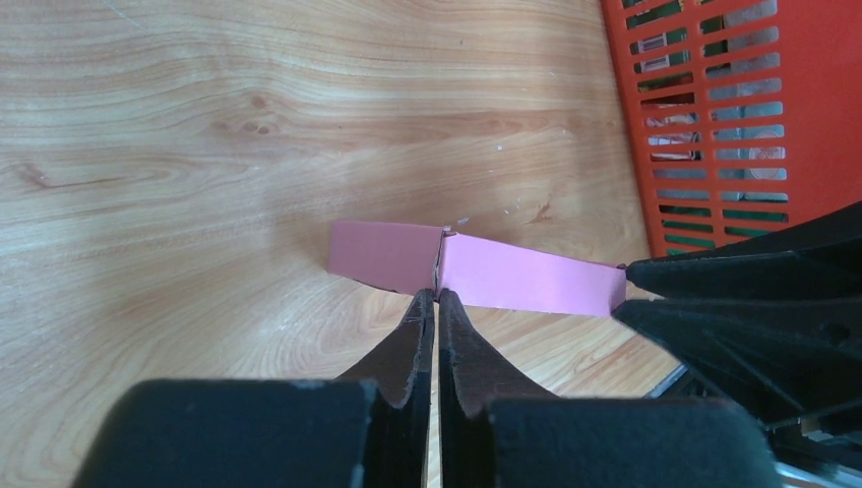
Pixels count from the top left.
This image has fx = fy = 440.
The remaining forward travel before the fingers are even with the red basket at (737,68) is 188 millimeters.
In the left-right direction, the red basket is displaced from the claw by 194 millimeters right.
